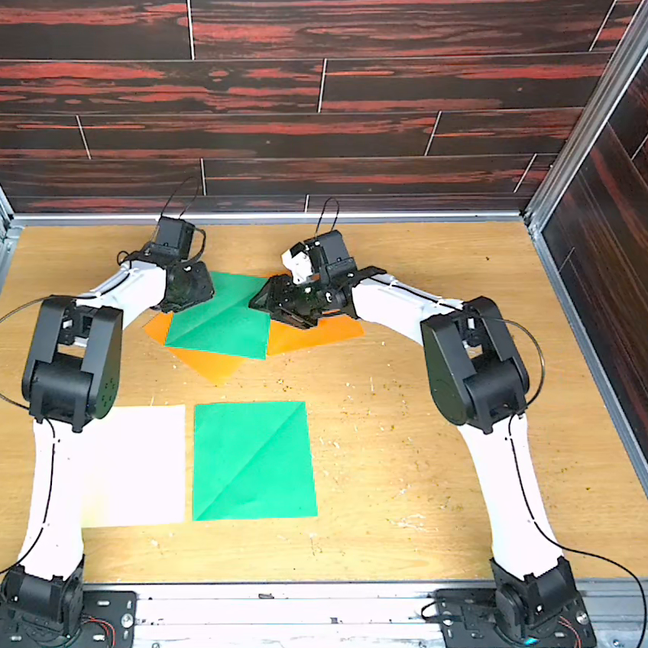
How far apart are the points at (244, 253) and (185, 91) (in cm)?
35.0
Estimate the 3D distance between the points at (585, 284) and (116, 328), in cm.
94.4
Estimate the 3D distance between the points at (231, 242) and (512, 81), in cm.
60.5
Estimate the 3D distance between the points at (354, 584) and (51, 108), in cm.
94.3
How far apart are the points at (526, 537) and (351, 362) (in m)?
0.41
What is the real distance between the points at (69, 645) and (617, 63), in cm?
122.6
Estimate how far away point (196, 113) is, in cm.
104.5
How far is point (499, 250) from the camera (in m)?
1.19
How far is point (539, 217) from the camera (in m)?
1.24
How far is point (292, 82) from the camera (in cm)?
98.7
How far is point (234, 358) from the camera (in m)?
1.04
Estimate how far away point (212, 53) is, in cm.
95.1
